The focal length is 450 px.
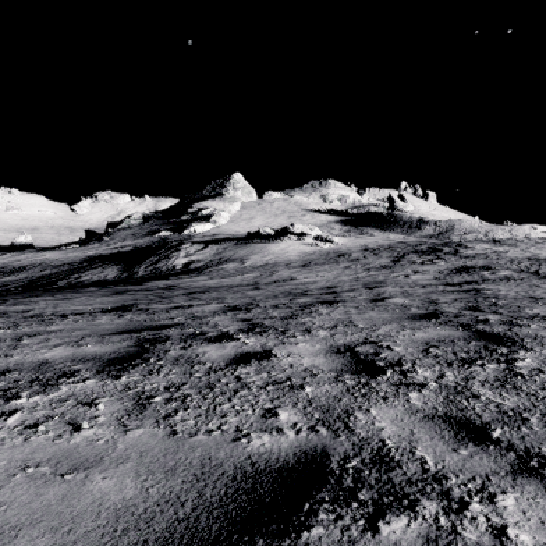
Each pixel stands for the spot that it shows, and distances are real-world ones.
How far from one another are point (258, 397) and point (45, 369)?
72.5 inches

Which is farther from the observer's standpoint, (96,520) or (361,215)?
(361,215)

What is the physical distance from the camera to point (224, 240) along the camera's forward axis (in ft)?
117

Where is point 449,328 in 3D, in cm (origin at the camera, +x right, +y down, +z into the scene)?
(224, 71, 611)

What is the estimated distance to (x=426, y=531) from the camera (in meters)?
1.73

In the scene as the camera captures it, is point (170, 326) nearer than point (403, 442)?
No

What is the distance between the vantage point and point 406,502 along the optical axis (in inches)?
75.6

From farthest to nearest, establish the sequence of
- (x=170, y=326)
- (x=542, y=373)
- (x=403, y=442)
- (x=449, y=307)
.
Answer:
(x=449, y=307) → (x=170, y=326) → (x=542, y=373) → (x=403, y=442)

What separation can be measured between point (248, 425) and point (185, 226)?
5626 cm

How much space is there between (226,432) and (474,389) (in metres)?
1.99

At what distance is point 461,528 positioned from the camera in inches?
69.7

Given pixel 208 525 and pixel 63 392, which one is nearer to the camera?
pixel 208 525

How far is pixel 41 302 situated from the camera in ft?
28.8

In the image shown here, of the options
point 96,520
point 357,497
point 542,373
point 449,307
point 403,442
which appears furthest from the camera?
point 449,307

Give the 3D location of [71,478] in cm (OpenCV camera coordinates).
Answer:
(-90, 91, 191)

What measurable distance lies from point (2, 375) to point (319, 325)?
12.8ft

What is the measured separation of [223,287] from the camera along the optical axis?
14.3 metres

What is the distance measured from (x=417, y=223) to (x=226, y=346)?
59.2 m

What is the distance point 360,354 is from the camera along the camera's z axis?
14.7 ft

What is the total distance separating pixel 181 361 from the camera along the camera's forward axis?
13.0ft

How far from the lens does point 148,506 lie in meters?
1.75

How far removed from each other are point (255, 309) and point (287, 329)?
214 cm

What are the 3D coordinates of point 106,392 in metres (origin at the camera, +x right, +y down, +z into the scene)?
(-1.18, 0.84, 3.06)
